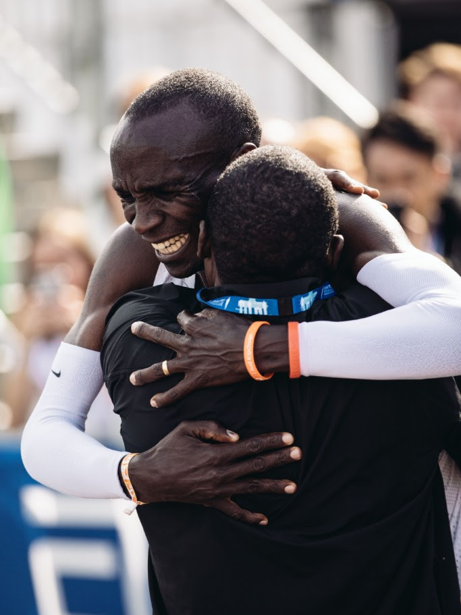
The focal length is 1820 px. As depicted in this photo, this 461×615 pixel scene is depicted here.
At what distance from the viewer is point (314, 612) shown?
3805 mm

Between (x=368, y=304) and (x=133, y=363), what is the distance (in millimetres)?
505

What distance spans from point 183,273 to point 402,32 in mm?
12906

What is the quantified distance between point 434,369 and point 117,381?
2.23 ft

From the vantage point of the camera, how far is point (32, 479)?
786 cm

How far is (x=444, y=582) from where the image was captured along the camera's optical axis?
3.99 meters

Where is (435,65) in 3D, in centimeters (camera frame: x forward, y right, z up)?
(1148, 129, 152)

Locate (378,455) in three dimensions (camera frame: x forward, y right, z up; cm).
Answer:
(370, 30, -30)

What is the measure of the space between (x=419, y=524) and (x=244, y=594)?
42cm

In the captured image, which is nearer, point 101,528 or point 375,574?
point 375,574

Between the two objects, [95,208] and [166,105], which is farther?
[95,208]

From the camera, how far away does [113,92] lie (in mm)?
15945

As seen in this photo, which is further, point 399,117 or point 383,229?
point 399,117

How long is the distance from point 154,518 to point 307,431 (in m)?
0.50

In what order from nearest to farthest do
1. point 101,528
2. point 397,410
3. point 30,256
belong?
point 397,410 < point 101,528 < point 30,256

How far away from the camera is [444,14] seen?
1620 centimetres

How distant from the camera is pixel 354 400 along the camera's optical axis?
3.66 metres

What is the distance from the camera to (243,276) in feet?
11.9

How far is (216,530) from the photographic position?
12.4 ft

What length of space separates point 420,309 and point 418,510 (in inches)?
19.2

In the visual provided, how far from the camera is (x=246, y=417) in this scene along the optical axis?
366 cm

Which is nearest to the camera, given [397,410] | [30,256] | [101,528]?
[397,410]

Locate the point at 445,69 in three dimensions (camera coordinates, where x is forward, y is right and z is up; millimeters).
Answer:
(11203, 1319, 1464)
